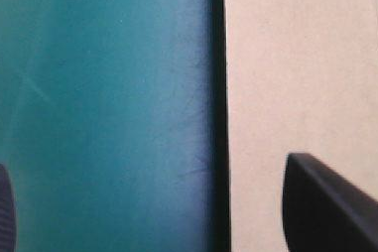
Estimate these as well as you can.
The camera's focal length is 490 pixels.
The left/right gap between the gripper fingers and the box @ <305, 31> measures 9 cm right.
